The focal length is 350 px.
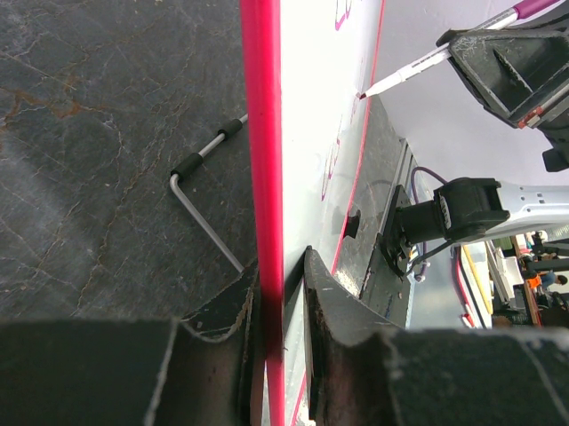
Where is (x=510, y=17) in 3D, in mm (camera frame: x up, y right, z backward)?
(145, 162, -254)

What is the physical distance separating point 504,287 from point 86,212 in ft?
5.119

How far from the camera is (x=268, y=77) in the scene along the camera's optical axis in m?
0.064

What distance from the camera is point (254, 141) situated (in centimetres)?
7.2

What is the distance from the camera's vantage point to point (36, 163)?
0.168 m

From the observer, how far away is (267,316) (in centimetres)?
10.1

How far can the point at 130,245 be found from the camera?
0.644 feet

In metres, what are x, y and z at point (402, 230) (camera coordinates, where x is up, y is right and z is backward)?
(-0.027, 0.181, -0.560)

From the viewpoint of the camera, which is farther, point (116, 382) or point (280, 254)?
point (280, 254)

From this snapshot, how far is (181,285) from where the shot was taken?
217 millimetres

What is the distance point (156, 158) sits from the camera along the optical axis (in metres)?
0.227

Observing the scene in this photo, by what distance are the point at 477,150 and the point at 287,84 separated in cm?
82.5

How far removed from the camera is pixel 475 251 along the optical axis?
1060mm

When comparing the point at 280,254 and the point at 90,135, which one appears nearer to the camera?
the point at 280,254

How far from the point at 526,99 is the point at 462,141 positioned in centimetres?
54.3

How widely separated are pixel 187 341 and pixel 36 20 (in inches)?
9.01

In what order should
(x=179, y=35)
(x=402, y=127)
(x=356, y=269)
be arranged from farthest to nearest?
(x=402, y=127) > (x=356, y=269) > (x=179, y=35)

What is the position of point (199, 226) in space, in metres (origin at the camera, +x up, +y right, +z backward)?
(-0.009, -0.062, -0.241)

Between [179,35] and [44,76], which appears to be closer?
[44,76]

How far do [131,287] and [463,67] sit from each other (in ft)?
0.900

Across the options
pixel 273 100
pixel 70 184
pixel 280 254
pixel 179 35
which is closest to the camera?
pixel 273 100

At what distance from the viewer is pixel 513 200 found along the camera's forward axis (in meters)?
0.494

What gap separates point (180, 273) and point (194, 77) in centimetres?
15.8
